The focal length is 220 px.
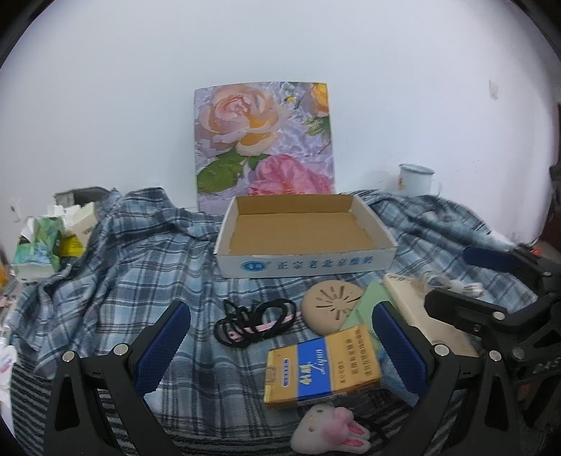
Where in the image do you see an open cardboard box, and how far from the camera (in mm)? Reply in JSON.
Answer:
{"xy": [304, 264], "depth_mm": 266}

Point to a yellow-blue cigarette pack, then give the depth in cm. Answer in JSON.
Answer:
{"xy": [322, 372], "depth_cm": 13.2}

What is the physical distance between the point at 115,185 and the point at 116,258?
0.283m

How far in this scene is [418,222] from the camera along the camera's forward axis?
1.202ft

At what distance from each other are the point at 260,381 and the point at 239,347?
39 mm

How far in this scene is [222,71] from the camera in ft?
1.338

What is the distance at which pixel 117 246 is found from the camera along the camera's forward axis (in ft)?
1.007

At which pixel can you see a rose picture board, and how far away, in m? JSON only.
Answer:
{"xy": [264, 144], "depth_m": 0.437}

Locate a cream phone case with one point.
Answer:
(422, 316)

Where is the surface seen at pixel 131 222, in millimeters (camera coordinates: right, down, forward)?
(-265, -12, 328)

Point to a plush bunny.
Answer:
(329, 433)

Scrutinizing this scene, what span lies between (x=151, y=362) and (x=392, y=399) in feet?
0.563

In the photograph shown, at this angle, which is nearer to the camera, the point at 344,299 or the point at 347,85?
the point at 344,299

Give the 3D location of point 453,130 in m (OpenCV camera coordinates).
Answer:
(0.644, -0.375, 0.576)

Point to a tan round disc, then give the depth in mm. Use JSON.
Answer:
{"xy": [331, 309], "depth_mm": 210}

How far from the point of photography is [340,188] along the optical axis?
0.601 meters

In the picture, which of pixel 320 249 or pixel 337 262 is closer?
pixel 337 262

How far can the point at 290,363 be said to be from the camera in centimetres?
15.0

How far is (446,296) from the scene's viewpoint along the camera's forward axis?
0.302ft

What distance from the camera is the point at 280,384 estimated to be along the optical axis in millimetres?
134

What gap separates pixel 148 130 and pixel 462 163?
1073mm

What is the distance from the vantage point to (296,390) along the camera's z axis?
125mm

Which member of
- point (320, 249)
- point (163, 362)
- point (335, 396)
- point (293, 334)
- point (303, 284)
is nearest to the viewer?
point (163, 362)
